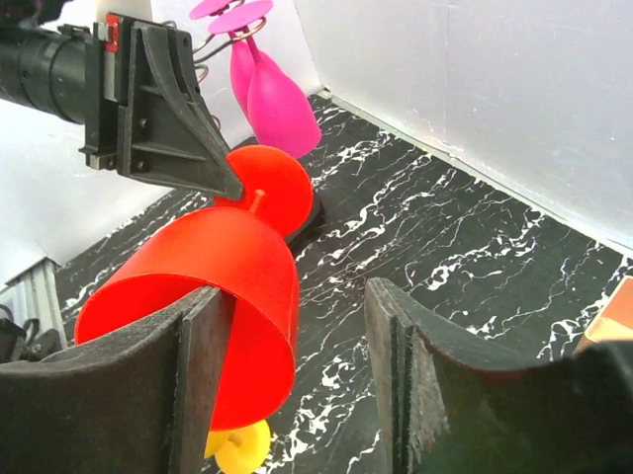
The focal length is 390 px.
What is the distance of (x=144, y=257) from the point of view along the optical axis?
15.0cm

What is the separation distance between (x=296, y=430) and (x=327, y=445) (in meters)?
0.044

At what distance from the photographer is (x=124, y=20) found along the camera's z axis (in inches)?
8.83

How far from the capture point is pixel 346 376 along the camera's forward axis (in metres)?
0.493

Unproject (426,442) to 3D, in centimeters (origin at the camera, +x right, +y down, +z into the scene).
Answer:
(2.2, 4.1, 7.8)

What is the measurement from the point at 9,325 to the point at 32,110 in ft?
1.226

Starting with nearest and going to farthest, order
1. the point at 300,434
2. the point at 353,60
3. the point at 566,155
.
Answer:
the point at 300,434 → the point at 566,155 → the point at 353,60

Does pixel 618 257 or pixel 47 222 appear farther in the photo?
pixel 47 222

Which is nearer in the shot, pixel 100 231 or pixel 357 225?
pixel 357 225

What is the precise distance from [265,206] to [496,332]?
0.346 meters

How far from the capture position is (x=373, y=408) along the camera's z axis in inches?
18.07

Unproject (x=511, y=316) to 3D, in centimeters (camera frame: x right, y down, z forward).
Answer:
(24.1, 9.4, 47.9)

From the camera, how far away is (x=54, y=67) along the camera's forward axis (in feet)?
0.822

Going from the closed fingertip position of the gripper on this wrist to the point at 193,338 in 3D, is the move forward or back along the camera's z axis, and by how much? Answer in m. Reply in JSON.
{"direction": "back", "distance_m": 0.048}

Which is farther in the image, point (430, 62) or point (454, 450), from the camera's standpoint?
point (430, 62)

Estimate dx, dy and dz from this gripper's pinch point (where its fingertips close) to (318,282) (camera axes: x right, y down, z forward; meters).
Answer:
(0.011, 0.048, 0.445)

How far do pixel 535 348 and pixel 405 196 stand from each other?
0.998ft

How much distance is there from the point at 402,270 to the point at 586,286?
0.228 m

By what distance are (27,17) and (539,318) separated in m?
0.558

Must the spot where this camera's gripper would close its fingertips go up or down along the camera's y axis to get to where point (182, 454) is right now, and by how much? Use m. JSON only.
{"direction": "down", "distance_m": 0.035}

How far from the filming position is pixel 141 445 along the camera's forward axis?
72mm

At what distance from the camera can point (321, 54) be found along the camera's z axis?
0.863 metres

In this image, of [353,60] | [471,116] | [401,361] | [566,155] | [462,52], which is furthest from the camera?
[353,60]

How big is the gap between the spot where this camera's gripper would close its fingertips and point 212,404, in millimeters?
51

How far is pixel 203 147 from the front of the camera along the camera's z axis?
0.267 metres

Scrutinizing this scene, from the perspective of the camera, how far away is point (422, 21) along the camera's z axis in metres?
0.574

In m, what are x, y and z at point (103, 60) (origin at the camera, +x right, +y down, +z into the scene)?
(-0.131, -0.110, 0.236)
